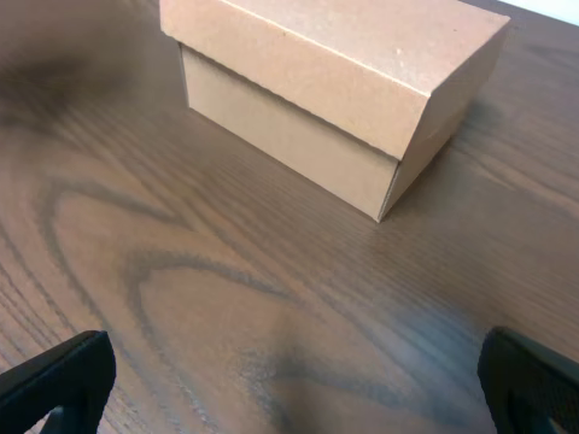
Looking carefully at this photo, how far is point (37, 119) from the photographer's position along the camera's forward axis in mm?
318

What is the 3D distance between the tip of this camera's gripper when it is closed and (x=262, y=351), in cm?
12.4

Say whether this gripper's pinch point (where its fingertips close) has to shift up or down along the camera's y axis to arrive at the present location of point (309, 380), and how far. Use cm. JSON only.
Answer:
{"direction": "down", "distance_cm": 5.1}

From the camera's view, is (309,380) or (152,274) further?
(152,274)

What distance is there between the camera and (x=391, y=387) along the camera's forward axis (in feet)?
0.67

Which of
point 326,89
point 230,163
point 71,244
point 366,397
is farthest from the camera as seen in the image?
point 230,163

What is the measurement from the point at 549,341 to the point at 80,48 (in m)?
0.46

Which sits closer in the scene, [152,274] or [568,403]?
[568,403]

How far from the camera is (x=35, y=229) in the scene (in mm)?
252

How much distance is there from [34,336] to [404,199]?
247mm

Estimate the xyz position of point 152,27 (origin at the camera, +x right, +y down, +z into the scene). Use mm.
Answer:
(-149, -206, 422)

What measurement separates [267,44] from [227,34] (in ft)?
0.11

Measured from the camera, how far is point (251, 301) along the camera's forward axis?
0.23 metres

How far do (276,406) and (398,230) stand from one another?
0.14 metres

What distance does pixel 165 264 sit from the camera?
0.24 m

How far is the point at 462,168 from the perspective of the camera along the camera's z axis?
0.31 meters

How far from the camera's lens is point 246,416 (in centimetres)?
19.2

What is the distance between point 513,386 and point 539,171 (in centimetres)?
29.1

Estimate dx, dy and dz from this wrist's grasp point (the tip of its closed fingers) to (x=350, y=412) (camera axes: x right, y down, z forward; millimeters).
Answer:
(30, 64, 101)

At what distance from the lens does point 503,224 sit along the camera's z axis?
0.28 meters

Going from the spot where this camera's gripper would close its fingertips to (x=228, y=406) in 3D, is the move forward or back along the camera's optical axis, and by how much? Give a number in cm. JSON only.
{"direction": "forward", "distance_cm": 9.9}

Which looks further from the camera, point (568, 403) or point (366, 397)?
point (366, 397)

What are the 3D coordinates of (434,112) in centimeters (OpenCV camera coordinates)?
(8.0, -5.7, 21.3)

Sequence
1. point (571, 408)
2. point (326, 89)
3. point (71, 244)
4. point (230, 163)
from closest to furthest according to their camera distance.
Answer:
point (571, 408) < point (326, 89) < point (71, 244) < point (230, 163)

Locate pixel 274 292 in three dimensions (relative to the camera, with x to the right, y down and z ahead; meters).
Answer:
(-0.009, 0.045, 0.234)

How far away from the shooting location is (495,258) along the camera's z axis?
258mm

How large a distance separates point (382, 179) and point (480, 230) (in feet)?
0.28
